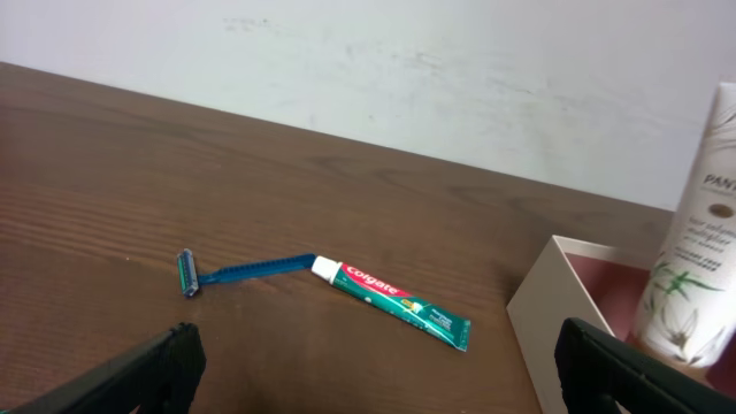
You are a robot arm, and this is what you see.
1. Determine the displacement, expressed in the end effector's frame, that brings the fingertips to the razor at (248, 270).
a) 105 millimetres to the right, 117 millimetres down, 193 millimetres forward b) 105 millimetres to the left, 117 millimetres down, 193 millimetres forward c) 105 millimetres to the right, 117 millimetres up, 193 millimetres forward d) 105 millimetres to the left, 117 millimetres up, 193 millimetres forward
b
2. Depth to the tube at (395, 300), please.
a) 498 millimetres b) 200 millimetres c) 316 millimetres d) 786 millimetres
c
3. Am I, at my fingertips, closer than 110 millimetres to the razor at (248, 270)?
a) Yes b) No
b
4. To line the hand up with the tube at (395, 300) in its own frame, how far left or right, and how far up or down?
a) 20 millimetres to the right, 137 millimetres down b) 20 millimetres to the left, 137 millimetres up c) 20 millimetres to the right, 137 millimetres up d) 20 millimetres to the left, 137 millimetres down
a
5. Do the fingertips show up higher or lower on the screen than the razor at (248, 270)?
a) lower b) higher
a
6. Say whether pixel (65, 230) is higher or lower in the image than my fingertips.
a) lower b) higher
b
